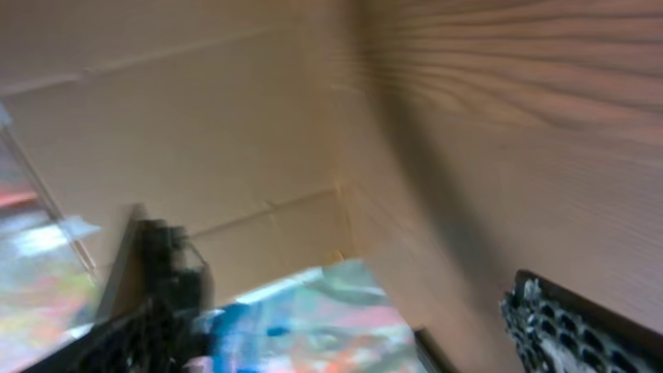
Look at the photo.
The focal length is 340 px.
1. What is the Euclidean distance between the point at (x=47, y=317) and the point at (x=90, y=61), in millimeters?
roughly 578mm
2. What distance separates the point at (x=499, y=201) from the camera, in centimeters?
roughly 26.3cm
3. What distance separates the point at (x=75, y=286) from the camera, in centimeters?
roughly 74.5cm
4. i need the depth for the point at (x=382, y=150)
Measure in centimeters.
roughly 47.0cm
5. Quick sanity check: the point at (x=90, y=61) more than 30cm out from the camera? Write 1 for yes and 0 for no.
1
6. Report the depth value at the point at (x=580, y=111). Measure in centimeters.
roughly 17.6cm
